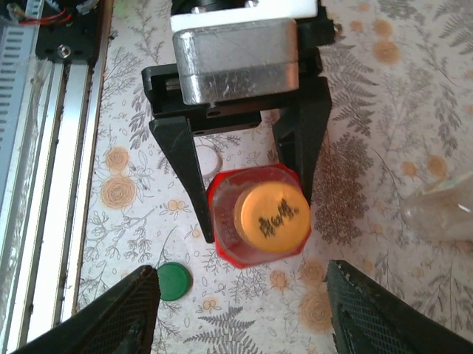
**Before I do anything, I need to know how wide the gold cap at pixel (273, 210) is. Use a full sentence.**
A grasp on the gold cap at pixel (273, 210) requires a jaw opening of about 3.0 cm.

**Could you estimate how far the gold cap at pixel (273, 210) is from the camera? Use a full sentence.**
The estimated depth of the gold cap at pixel (273, 210) from the camera is 11.4 cm.

